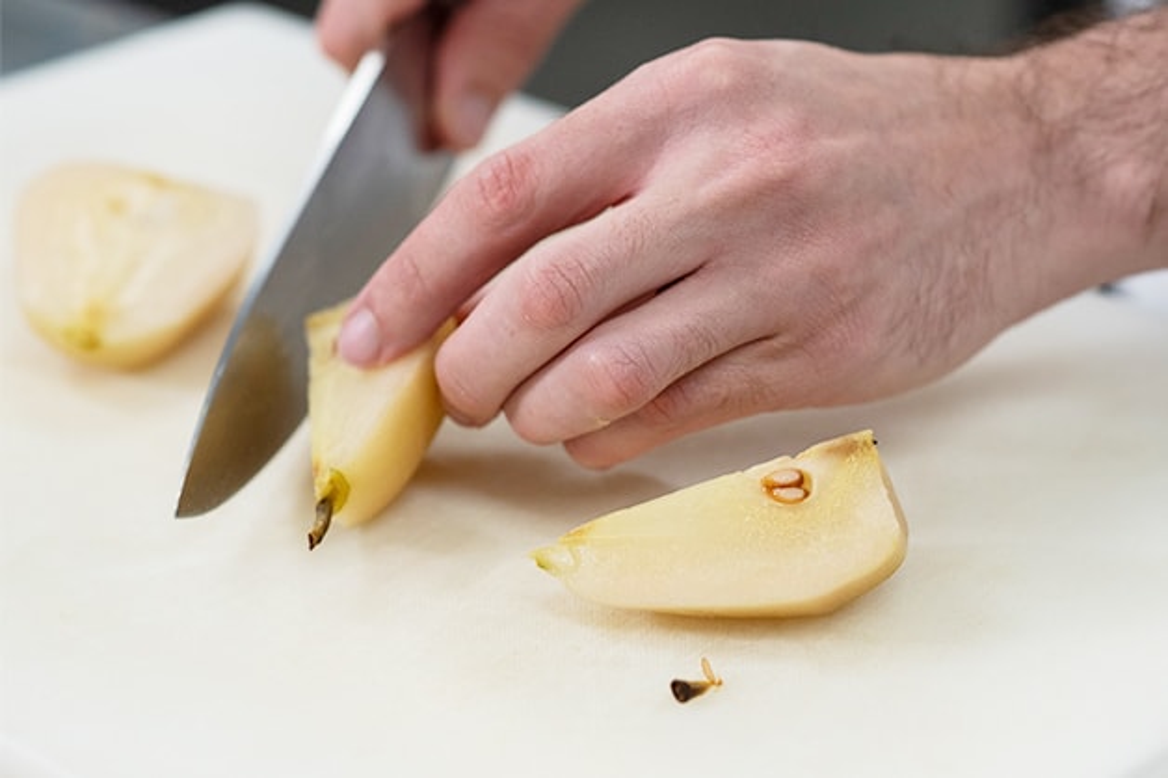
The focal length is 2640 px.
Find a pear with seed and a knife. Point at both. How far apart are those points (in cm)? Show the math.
Pear with seed: pixel (744, 538), depth ≈ 57.9 cm
Knife: pixel (320, 263), depth ≈ 69.2 cm
Difference across the image ≈ 12.4 cm
Depth difference = 69.2 - 57.9 = 11.3 cm
Distance = √(difference across the image² + depth difference²) = √(12.4² + 11.3²) = 16.8 cm
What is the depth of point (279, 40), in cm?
90.3
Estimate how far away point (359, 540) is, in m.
0.620
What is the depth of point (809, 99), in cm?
62.6
